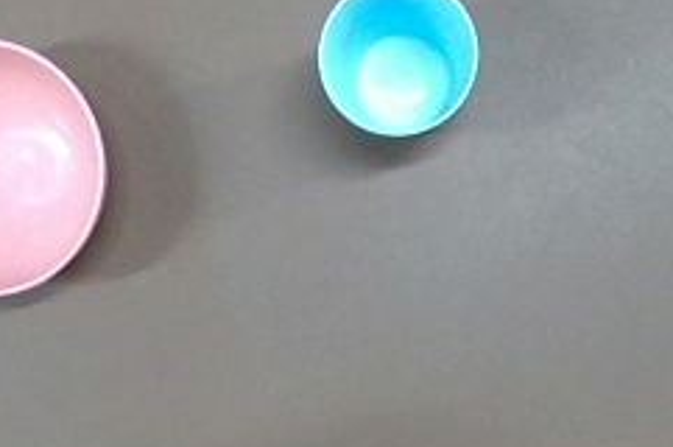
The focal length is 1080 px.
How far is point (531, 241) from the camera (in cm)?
59.5
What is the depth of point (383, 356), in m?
0.61
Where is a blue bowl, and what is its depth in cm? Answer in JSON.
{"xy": [397, 43], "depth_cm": 58.6}
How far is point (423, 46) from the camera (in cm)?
58.4
